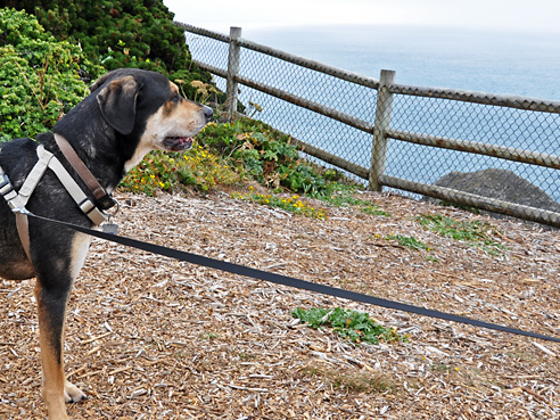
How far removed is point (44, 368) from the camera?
11.2 ft

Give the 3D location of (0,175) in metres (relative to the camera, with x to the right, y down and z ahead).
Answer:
(-1.33, -0.16, 3.43)

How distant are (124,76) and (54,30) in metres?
6.93

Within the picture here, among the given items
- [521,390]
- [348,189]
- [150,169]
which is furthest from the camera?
[348,189]

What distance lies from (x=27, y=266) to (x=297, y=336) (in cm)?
195

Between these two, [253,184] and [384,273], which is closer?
[384,273]

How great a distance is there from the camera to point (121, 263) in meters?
5.67

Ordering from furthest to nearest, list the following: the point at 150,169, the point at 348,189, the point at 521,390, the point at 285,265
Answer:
the point at 348,189 > the point at 150,169 > the point at 285,265 > the point at 521,390

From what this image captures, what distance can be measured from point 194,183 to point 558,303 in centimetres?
386

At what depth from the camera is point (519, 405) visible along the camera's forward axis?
177 inches

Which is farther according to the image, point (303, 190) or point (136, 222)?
point (303, 190)

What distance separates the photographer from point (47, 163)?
3359 millimetres

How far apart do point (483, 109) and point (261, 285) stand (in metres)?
4.81

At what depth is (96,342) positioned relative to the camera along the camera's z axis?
4.55 m

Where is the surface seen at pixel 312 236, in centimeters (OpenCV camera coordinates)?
(31, 25, 717)

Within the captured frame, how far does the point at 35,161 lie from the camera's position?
11.4 ft

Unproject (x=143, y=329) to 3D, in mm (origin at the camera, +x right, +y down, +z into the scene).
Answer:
(-884, 775, 4734)

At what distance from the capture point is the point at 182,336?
469 cm

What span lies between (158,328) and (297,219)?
10.5 feet

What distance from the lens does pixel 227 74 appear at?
1254 centimetres

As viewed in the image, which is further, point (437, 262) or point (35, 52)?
point (35, 52)

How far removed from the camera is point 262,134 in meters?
10.3

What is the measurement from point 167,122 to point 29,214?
77 cm
